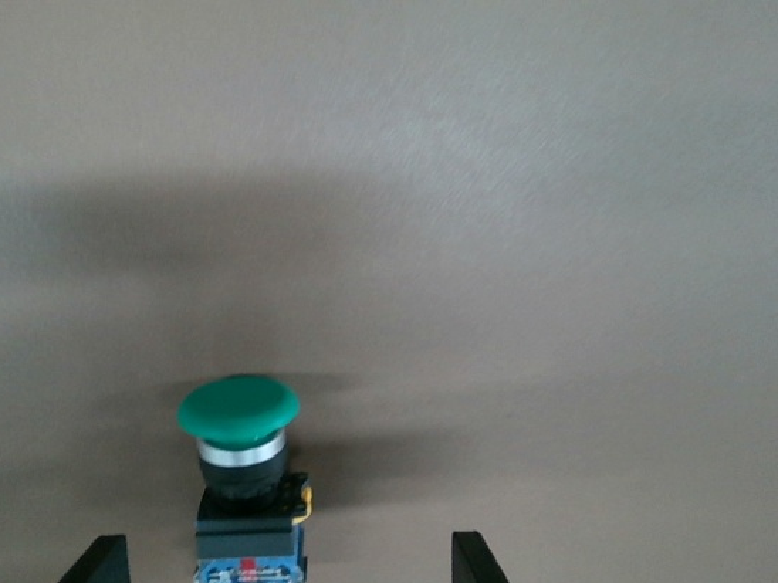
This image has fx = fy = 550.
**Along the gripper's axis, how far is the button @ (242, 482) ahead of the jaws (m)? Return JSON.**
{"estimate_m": 0.013}

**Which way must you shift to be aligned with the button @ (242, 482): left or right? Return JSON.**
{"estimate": "left"}

